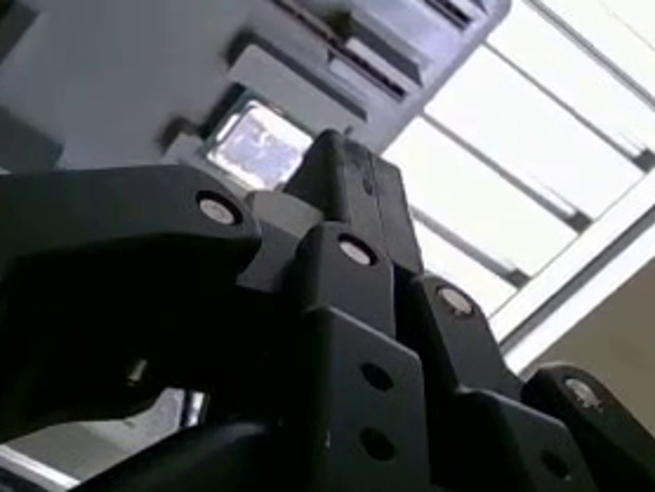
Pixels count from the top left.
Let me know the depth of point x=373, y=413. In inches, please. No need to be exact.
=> 3 inches
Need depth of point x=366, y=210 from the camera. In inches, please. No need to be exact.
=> 6 inches
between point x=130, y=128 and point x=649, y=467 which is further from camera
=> point x=130, y=128
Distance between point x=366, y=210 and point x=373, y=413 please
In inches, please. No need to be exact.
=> 2 inches
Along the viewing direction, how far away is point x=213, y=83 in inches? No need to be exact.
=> 14 inches
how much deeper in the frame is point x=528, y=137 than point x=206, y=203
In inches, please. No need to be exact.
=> 11 inches
